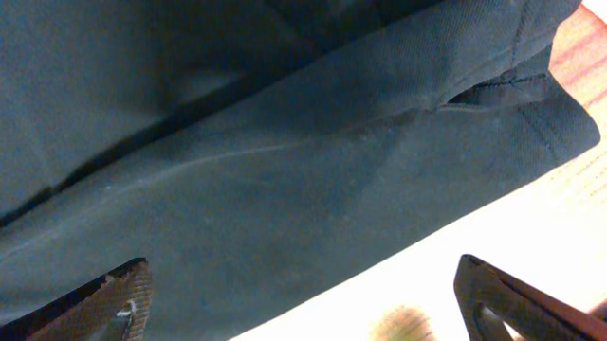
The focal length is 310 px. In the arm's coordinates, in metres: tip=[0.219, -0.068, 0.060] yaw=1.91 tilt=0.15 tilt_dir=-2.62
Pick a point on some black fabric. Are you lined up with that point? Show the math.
Black fabric: at (264, 203)
Going straight down, the gripper lands at: (305, 195)
Offset right in the picture ~ -0.022 m
Offset up in the picture ~ -0.005 m
Picture right, in the arm's axes = (cos(yaw), sin(yaw)) = (cos(1.91), sin(1.91)) = (-0.333, 0.943)
Picture up, in the arm's axes = (-sin(yaw), cos(yaw)) = (-0.943, -0.333)
Move = offset right * picture right + offset up * picture up = -0.022 * (-0.333, 0.943) + (-0.005) * (-0.943, -0.333) = (0.012, -0.019) m
Target = tip + move = (0.219, -0.068) + (0.012, -0.019) = (0.231, -0.087) m
Length of the move = sqrt(0.012**2 + (-0.019)**2) = 0.022 m
Lined up (within 0.02 m)? 0.022 >= 0.02, so no
